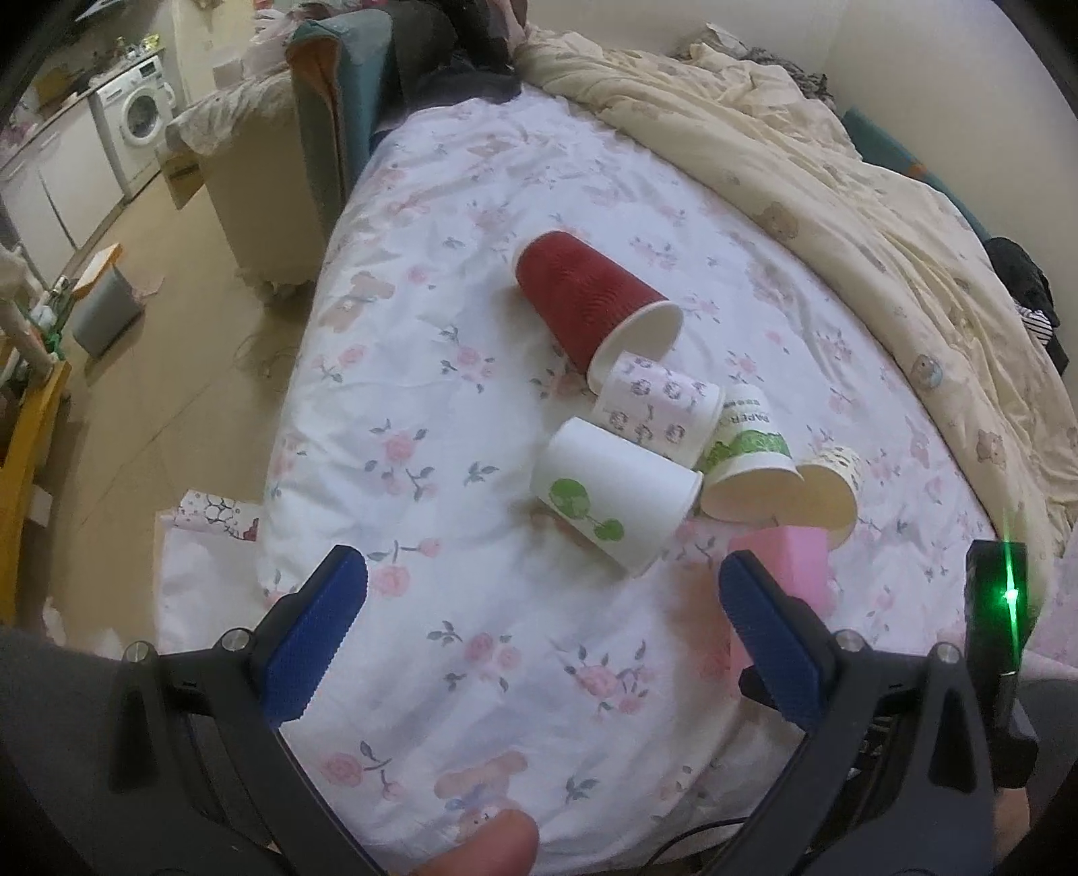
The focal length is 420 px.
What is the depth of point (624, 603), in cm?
23.3
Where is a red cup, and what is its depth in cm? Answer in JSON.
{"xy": [600, 311], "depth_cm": 25.8}
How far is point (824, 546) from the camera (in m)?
0.192
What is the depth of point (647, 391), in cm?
24.3
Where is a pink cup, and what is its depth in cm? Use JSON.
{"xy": [791, 552], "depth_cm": 18.6}
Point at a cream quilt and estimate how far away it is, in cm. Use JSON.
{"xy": [829, 202], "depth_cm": 45.4}
